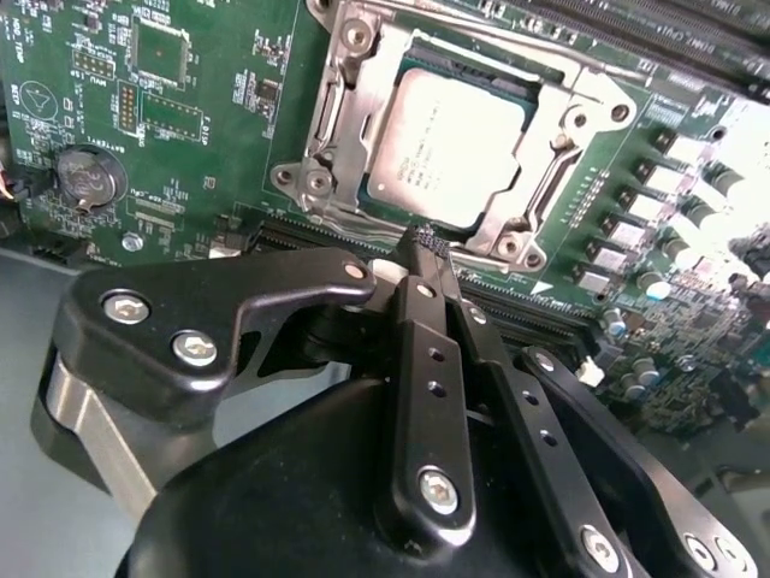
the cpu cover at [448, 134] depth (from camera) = 14.4 centimetres
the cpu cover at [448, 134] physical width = 4.3 centimetres
